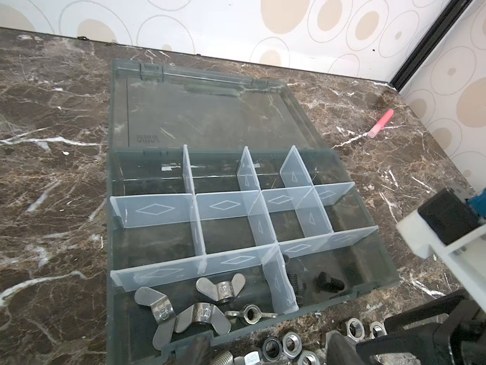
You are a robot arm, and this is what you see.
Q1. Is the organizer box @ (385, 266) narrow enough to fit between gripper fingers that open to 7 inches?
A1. No.

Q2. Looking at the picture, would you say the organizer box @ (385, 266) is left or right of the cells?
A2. right

